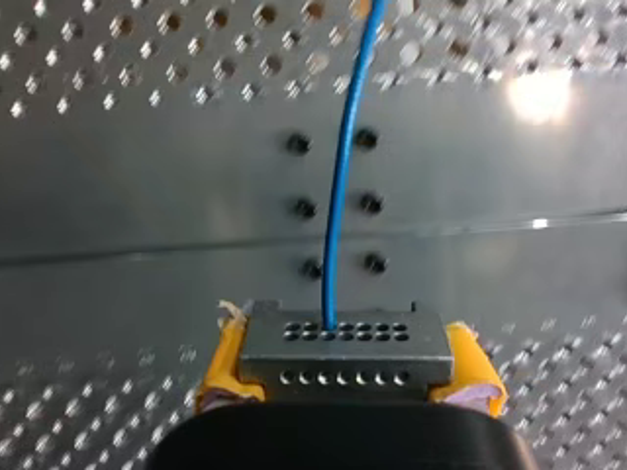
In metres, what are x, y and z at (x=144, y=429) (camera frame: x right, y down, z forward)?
(-0.087, 0.100, 0.306)

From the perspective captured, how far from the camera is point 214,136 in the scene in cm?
26.4

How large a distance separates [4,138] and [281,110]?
120 millimetres

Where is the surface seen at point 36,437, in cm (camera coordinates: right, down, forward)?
(-14.2, 10.4, 30.8)

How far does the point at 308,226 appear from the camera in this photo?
275mm

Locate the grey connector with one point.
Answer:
(343, 351)

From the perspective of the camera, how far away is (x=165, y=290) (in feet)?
0.934

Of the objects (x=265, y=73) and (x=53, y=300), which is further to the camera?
(x=53, y=300)

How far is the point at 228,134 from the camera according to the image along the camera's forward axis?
264 mm

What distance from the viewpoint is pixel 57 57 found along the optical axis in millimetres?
256

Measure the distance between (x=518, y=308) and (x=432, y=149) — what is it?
9.1 centimetres

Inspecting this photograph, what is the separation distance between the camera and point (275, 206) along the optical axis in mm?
273

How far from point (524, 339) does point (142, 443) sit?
0.203 m

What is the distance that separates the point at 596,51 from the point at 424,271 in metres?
0.122

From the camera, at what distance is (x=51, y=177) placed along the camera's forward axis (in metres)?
0.270

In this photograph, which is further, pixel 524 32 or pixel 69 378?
pixel 69 378

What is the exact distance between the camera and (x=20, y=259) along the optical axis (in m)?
0.280

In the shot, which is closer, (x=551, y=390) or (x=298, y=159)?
(x=298, y=159)
